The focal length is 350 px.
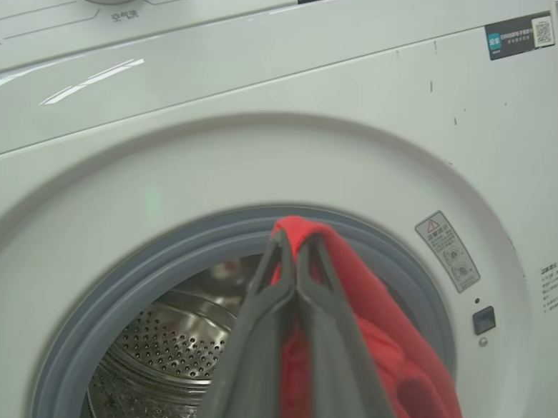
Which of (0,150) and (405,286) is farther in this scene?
(405,286)

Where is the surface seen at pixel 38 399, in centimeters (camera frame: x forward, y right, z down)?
(23.5, -16.0, 12.7)

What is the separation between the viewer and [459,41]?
9.39 inches

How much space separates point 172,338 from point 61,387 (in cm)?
41.3

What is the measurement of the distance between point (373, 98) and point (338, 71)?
0.030 m

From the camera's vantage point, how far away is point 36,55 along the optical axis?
0.197 m

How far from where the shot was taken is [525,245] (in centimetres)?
27.9

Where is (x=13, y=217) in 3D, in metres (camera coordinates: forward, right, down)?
(0.208, -0.151, 0.005)

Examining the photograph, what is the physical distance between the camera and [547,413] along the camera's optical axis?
1.077 feet

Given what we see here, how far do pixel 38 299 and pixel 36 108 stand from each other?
0.115m

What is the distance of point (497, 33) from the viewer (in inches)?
9.56

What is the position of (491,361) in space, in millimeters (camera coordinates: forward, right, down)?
(319, 206, 149)

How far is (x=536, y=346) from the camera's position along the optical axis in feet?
0.995

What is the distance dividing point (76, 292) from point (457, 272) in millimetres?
289

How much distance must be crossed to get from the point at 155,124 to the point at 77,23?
0.223ft

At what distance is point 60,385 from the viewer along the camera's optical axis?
236 millimetres

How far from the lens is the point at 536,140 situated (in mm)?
263

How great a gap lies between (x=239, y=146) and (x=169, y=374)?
1.719 ft

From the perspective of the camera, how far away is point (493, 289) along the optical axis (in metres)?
0.303

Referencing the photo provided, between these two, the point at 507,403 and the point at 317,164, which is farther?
the point at 507,403
